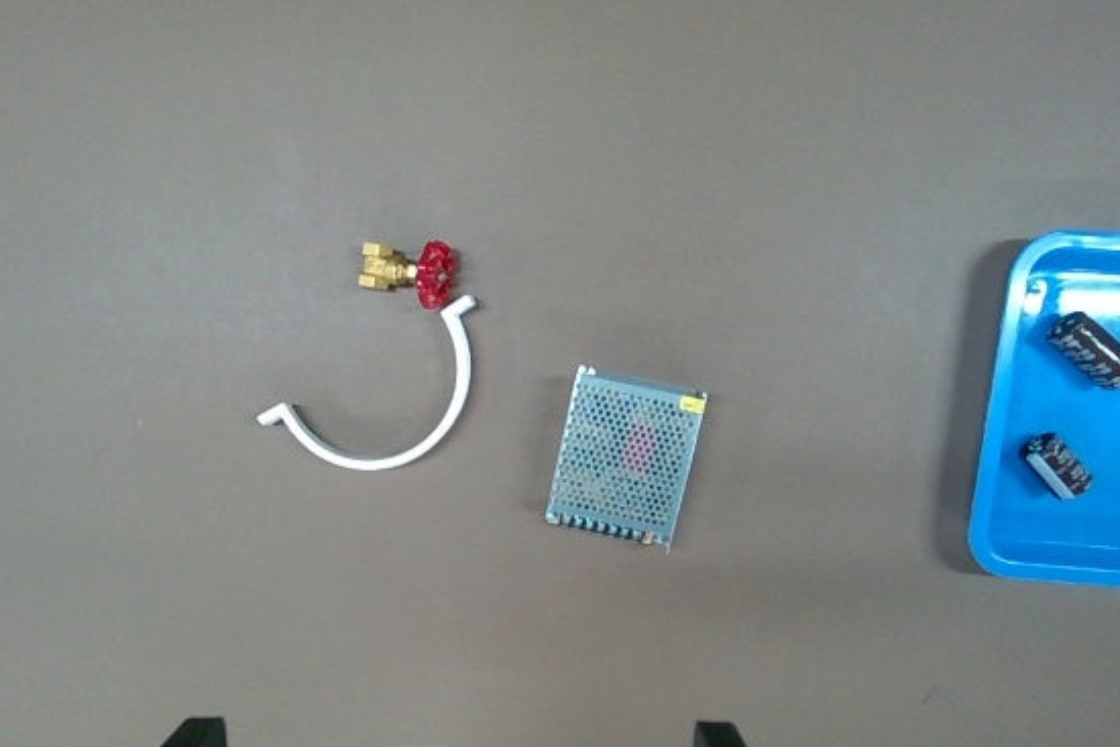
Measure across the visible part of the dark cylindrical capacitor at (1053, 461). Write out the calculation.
True span ~ 5.5 cm
Edge pixels: (1034, 439), (1082, 494)
Span in pixels = sqrt((1082 - 1034)**2 + (494 - 439)**2) = 73 px
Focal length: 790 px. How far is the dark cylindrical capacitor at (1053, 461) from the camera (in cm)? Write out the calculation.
Depth = focal length * true span / span in pixels = 790 * 5.5 / 73 = 59.5 cm
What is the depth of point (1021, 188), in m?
0.598
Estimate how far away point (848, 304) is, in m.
0.618
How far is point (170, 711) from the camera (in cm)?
70.2
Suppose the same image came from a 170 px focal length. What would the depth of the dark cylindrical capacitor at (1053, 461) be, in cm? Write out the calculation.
Depth = focal length * true span / span in pixels = 170 * 5.5 / 73 = 12.8 cm
